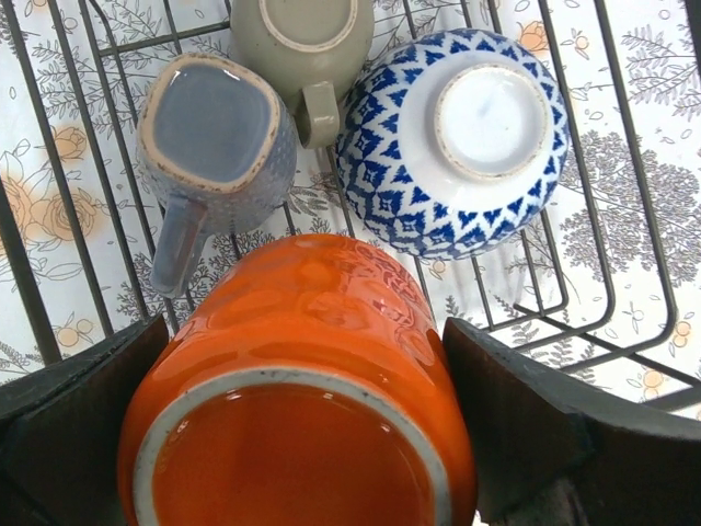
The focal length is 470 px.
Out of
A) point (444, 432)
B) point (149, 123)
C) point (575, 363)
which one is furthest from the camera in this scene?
point (575, 363)

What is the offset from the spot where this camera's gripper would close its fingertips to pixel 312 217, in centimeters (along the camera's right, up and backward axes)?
(-0.7, 4.6, -12.1)

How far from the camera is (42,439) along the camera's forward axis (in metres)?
0.074

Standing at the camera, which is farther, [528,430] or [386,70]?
[386,70]

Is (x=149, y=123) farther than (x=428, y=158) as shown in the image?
No

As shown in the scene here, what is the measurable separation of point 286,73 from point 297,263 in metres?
0.101

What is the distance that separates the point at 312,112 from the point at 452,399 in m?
0.139

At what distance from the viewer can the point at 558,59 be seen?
288 mm

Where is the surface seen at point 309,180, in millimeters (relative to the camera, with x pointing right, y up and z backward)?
(-24, 47, -268)

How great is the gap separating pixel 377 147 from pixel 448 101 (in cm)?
3.5

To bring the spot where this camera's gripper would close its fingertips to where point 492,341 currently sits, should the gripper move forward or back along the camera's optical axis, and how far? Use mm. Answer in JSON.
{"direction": "back", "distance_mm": 26}

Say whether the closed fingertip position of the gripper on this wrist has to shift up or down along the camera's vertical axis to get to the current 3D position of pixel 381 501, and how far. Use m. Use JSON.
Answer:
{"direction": "down", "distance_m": 0.027}

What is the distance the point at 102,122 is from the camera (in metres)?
0.247

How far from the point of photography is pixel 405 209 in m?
0.216

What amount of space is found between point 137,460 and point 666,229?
1.074ft

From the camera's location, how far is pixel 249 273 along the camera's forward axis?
5.11 inches

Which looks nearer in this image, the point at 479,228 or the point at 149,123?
the point at 149,123

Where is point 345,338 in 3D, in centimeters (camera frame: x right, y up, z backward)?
(-0.1, -1.5, -9.6)

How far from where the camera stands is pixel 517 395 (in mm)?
98

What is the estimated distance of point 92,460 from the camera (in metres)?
0.091

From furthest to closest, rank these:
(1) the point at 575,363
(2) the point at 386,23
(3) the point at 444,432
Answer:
(1) the point at 575,363 → (2) the point at 386,23 → (3) the point at 444,432

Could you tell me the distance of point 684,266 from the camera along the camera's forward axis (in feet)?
1.016

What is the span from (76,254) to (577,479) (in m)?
0.256

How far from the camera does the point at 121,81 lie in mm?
248

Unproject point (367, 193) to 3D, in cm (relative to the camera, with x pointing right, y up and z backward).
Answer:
(0.7, 3.3, -22.5)

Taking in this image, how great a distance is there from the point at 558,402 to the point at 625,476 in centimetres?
1.9

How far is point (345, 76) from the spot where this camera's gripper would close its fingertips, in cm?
11.5
